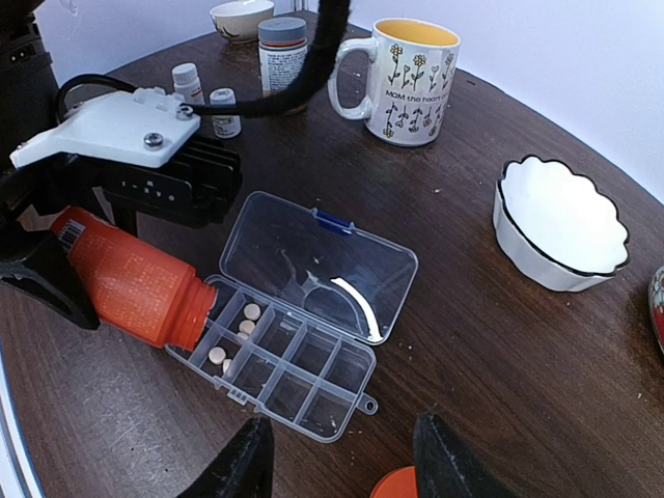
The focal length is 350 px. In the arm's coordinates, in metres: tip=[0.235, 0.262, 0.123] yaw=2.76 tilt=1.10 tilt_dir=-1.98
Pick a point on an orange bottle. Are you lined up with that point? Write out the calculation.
Orange bottle: at (143, 291)
Going straight down, the gripper lands at: (336, 463)
Offset right in the picture ≈ -0.100 m
Offset up in the picture ≈ 0.070 m
Picture right, in the arm's axes = (cos(yaw), sin(yaw)) = (cos(2.76), sin(2.76)) = (-0.928, 0.372)
Picture up, in the arm's axes = (-sin(yaw), cos(yaw)) = (-0.372, -0.928)
Move = offset right × picture right + offset up × picture up = -0.100 × (-0.928, 0.372) + 0.070 × (-0.372, -0.928) = (0.067, -0.102) m
Target = tip + move = (0.235, 0.262) + (0.067, -0.102) = (0.302, 0.160) m
Length of the move = √(0.067² + (-0.102)²) = 0.122 m
Lined up (within 0.02 m)? 0.122 ≥ 0.02, so no
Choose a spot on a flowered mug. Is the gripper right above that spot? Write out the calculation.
Flowered mug: at (411, 52)
Going straight down, the gripper lands at: (336, 463)
Offset right in the picture ≈ 0.065 m
Offset up in the picture ≈ 0.288 m
Picture right, in the arm's axes = (cos(yaw), sin(yaw)) = (cos(2.76), sin(2.76)) = (-0.928, 0.372)
Picture up, in the arm's axes = (-sin(yaw), cos(yaw)) = (-0.372, -0.928)
Move = offset right × picture right + offset up × picture up = 0.065 × (-0.928, 0.372) + 0.288 × (-0.372, -0.928) = (-0.167, -0.243) m
Target = tip + move = (0.235, 0.262) + (-0.167, -0.243) = (0.068, 0.019) m
Length of the move = √((-0.167)² + (-0.243)²) = 0.295 m
Lined up (within 0.02 m)? 0.295 ≥ 0.02, so no
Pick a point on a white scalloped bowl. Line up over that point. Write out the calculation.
White scalloped bowl: at (561, 232)
Going straight down, the gripper lands at: (336, 463)
Offset right in the picture ≈ 0.216 m
Offset up in the picture ≈ 0.175 m
Picture right, in the arm's axes = (cos(yaw), sin(yaw)) = (cos(2.76), sin(2.76)) = (-0.928, 0.372)
Picture up, in the arm's axes = (-sin(yaw), cos(yaw)) = (-0.372, -0.928)
Move = offset right × picture right + offset up × picture up = 0.216 × (-0.928, 0.372) + 0.175 × (-0.372, -0.928) = (-0.266, -0.082) m
Target = tip + move = (0.235, 0.262) + (-0.266, -0.082) = (-0.031, 0.180) m
Length of the move = √((-0.266)² + (-0.082)²) = 0.278 m
Lined up to begin with (within 0.02 m)? 0.278 ≥ 0.02, so no
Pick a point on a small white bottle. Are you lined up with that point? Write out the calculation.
Small white bottle: at (185, 73)
Going straight down, the gripper lands at: (336, 463)
Offset right in the picture ≈ -0.178 m
Offset up in the picture ≈ 0.368 m
Picture right, in the arm's axes = (cos(yaw), sin(yaw)) = (cos(2.76), sin(2.76)) = (-0.928, 0.372)
Picture up, in the arm's axes = (-sin(yaw), cos(yaw)) = (-0.372, -0.928)
Move = offset right × picture right + offset up × picture up = -0.178 × (-0.928, 0.372) + 0.368 × (-0.372, -0.928) = (0.028, -0.408) m
Target = tip + move = (0.235, 0.262) + (0.028, -0.408) = (0.263, -0.146) m
Length of the move = √(0.028² + (-0.408)²) = 0.409 m
Lined up (within 0.02 m)? 0.409 ≥ 0.02, so no
